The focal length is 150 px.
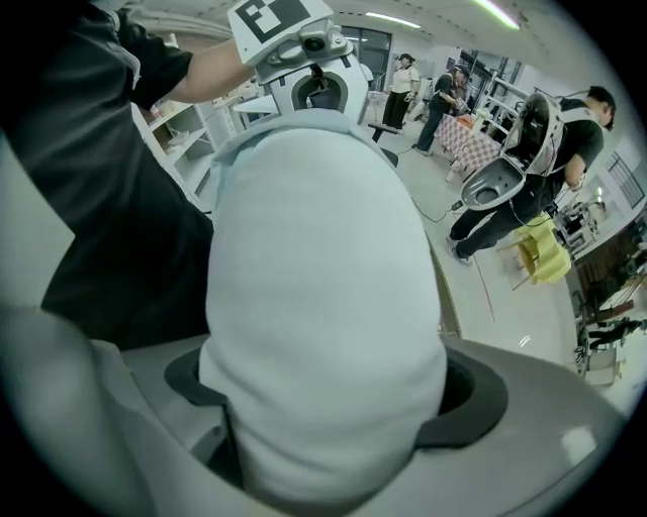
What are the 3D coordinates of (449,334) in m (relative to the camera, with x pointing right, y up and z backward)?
(0.397, -0.238, -0.368)

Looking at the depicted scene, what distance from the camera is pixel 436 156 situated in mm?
2052

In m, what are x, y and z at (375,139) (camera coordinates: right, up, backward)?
(0.453, 1.022, -1.073)

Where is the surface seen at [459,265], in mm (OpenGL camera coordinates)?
(1328, -58, -1191)

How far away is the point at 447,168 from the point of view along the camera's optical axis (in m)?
1.90

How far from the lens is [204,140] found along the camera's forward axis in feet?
5.17

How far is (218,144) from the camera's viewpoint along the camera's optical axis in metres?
1.85

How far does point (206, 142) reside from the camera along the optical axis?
1618 mm

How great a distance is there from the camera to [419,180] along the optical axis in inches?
67.25

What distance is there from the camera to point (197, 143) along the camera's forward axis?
1559mm

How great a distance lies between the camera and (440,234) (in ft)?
4.40

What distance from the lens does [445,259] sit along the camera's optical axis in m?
1.22
